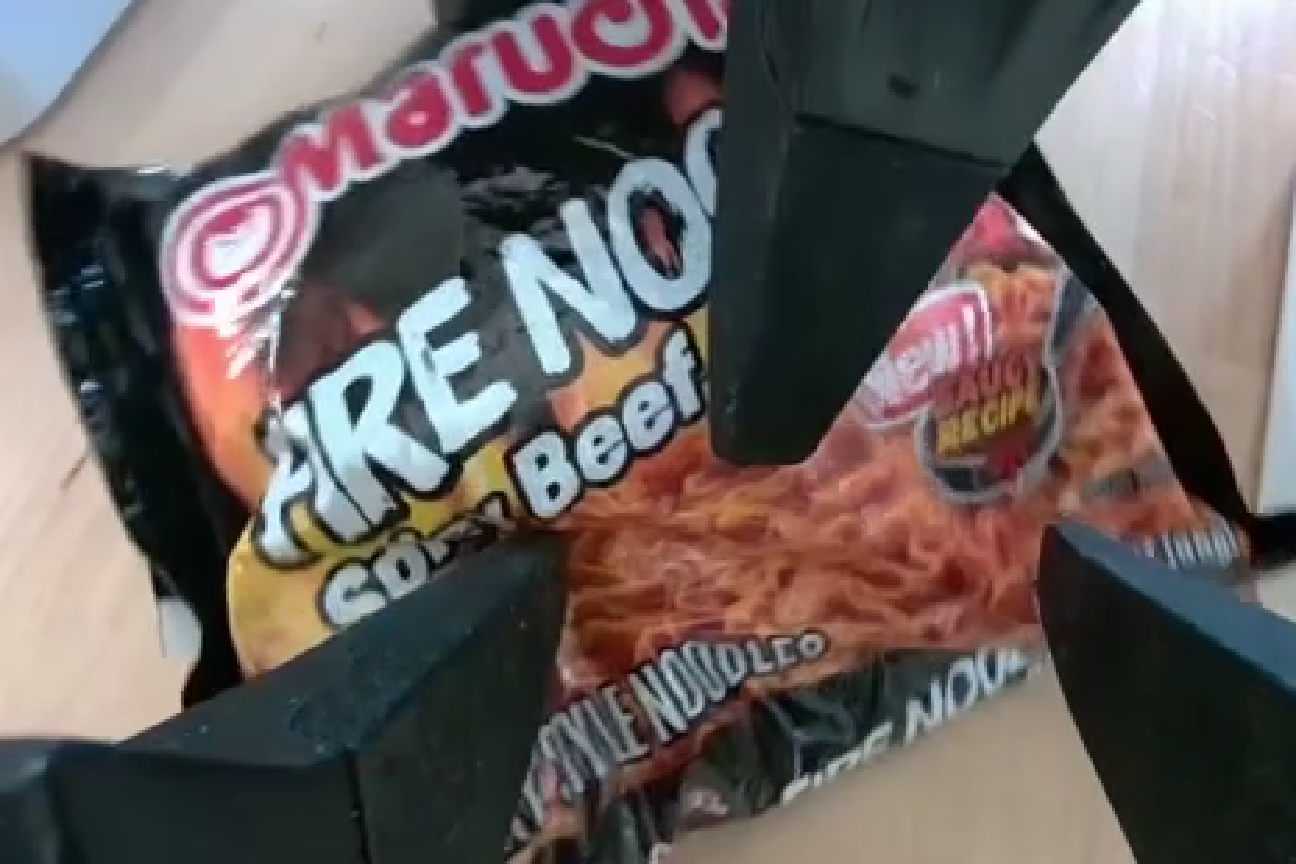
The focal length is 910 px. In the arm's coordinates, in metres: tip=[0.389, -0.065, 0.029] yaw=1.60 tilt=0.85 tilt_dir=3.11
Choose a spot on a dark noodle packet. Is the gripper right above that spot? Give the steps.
Dark noodle packet: at (650, 419)
Spot straight below the gripper: (797, 558)
Offset right in the picture: about -0.018 m
Offset up in the picture: about 0.012 m
Picture right, in the arm's axes = (cos(yaw), sin(yaw)) = (cos(1.60), sin(1.60)) = (-0.029, 1.000)
Picture up, in the arm's axes = (-sin(yaw), cos(yaw)) = (-1.000, -0.029)
Move = offset right * picture right + offset up * picture up = -0.018 * (-0.029, 1.000) + 0.012 * (-1.000, -0.029) = (-0.011, -0.018) m
Goal = tip + move = (0.389, -0.065) + (-0.011, -0.018) = (0.378, -0.083) m
Length of the move = sqrt((-0.011)^2 + (-0.018)^2) = 0.021 m
Lined up (within 0.02 m)? 0.021 >= 0.02, so no
